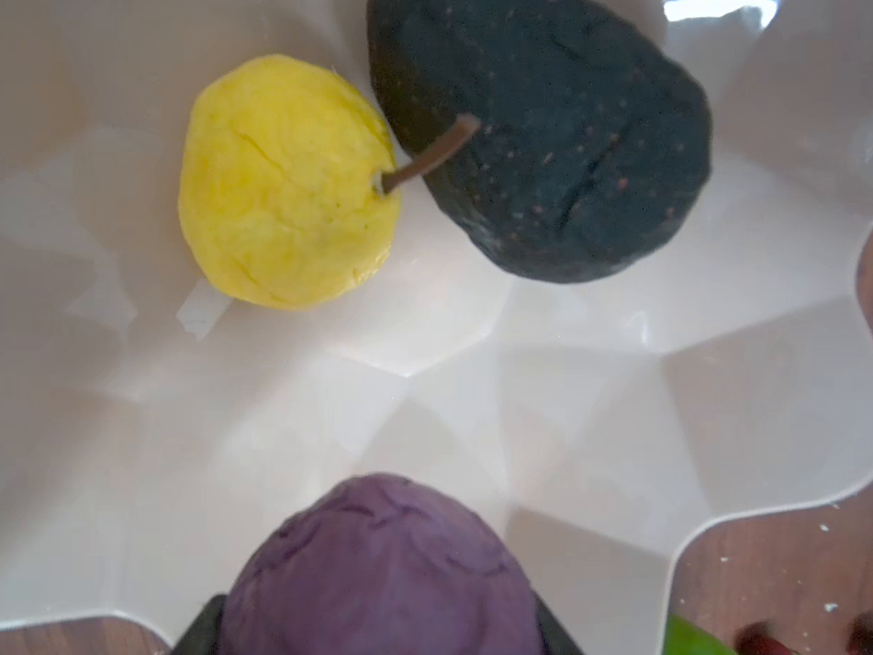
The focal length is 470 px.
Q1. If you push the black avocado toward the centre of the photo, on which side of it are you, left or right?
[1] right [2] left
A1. [1]

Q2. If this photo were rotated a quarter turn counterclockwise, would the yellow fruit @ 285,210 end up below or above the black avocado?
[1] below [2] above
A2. [1]

